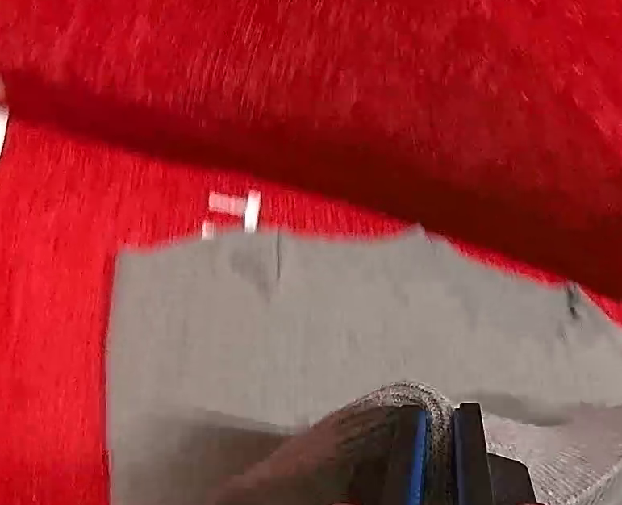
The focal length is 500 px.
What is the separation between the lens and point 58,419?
0.216m

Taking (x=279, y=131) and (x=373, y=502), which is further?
(x=279, y=131)

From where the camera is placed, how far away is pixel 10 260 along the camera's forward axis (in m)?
0.251

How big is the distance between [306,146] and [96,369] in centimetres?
17.0

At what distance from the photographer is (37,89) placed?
0.269 meters

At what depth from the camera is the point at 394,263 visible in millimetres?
298

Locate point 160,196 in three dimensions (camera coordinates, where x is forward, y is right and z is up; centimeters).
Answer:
(29.3, -9.3, 3.4)

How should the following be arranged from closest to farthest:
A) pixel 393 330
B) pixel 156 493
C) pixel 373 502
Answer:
pixel 373 502, pixel 156 493, pixel 393 330

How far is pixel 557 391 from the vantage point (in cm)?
28.8

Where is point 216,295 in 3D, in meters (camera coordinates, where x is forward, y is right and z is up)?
(0.259, -0.050, -0.022)

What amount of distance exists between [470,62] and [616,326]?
240 mm

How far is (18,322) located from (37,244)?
4.7 centimetres

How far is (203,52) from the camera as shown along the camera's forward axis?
246 mm

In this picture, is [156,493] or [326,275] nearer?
[156,493]

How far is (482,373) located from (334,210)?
0.139m

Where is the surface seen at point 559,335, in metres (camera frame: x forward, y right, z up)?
(0.310, 0.171, -0.058)

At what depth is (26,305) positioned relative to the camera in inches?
9.50

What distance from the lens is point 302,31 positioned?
23.7 cm

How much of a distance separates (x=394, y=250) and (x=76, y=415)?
0.680 feet

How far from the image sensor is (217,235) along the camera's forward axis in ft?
0.904

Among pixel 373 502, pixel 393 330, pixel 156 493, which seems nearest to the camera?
pixel 373 502

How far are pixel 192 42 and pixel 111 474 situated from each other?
0.215 meters

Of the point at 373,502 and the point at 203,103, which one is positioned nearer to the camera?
the point at 373,502
